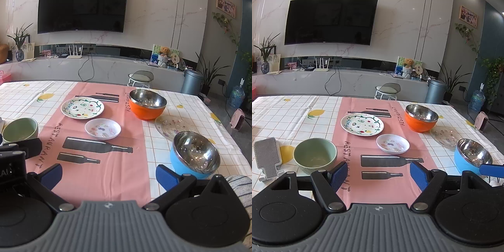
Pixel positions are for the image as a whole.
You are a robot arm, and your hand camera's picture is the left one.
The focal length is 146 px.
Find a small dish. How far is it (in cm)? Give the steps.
Pixel: (102, 128)
Edge pixels: (85, 129), (121, 129)
Size in the image = 121 − 85 = 36 px
Physical size ≈ 9.9 cm
Depth = focal length × physical size / size in the image = 146 × 9.9 / 36 = 40.2 cm
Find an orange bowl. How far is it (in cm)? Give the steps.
Pixel: (148, 106)
Edge pixels: (128, 100), (164, 109)
Size in the image = √((164 − 128)² + (109 − 100)²) = 37 px
Physical size ≈ 11.4 cm
Depth = focal length × physical size / size in the image = 146 × 11.4 / 37 = 45.0 cm
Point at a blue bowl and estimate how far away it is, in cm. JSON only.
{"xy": [195, 153], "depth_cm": 29.1}
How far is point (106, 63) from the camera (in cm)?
169.0
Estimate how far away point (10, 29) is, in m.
1.50
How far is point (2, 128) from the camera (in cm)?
36.9
